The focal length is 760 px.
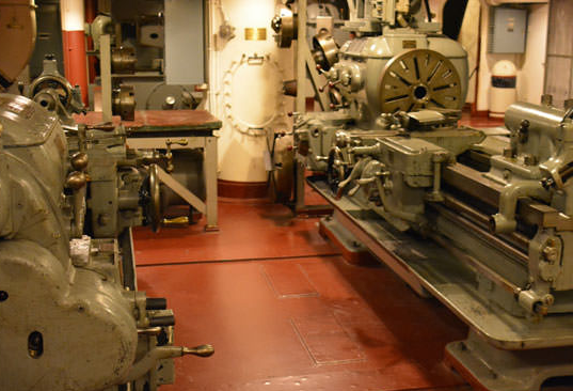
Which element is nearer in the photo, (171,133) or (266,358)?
(266,358)

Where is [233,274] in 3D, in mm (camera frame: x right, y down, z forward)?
(-360, 530, 5137)

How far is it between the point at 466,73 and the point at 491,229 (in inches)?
92.6

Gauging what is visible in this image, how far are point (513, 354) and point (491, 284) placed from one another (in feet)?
1.14

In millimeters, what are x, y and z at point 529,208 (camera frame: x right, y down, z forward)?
(997, 55, 3092)

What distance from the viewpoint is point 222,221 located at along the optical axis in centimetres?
642

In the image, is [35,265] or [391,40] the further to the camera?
[391,40]

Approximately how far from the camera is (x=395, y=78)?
4992mm

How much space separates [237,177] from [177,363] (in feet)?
11.3

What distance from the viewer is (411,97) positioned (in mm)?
5064

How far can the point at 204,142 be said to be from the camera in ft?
19.6

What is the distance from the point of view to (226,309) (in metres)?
4.51

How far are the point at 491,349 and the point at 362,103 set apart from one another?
2.41 m

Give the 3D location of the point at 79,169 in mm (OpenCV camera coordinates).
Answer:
(-698, -88, 2572)

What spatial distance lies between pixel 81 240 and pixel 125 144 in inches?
61.8

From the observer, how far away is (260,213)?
6707 millimetres

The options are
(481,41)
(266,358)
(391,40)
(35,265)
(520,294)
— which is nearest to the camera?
(35,265)

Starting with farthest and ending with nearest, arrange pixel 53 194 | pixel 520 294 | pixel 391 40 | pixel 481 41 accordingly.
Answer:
pixel 481 41
pixel 391 40
pixel 520 294
pixel 53 194

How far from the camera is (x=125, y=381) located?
2.01 m

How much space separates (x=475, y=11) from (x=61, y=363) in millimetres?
11557

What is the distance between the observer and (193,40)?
6.89 meters

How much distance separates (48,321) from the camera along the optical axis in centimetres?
177

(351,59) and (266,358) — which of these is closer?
(266,358)
